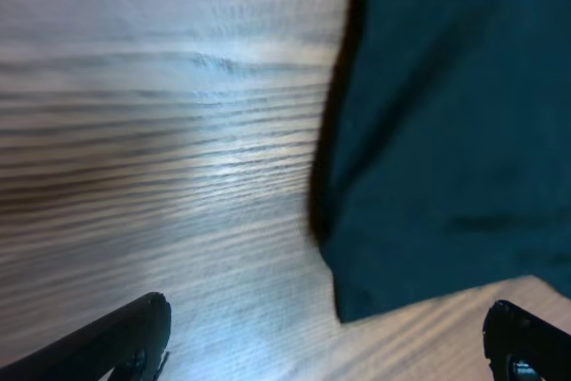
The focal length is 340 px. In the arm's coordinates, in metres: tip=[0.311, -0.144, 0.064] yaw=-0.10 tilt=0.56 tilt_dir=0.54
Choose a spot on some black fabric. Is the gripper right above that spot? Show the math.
Black fabric: at (496, 175)
Going straight down, the gripper lands at: (256, 243)
Error right in the image: about 0.160 m
Error up in the image: about 0.028 m
Image right, in the arm's axes = (cos(yaw), sin(yaw)) = (cos(-0.10), sin(-0.10)) = (0.995, -0.100)
Image up, in the arm's axes = (-sin(yaw), cos(yaw)) = (0.100, 0.995)
Move = error right * image right + error up * image up = 0.160 * (0.995, -0.100) + 0.028 * (0.100, 0.995) = (0.162, 0.012) m
Target = tip + move = (0.311, -0.144) + (0.162, 0.012) = (0.473, -0.132) m
Length of the move = sqrt(0.162^2 + 0.012^2) = 0.162 m
Lined up (within 0.02 m)? 0.162 >= 0.02, so no
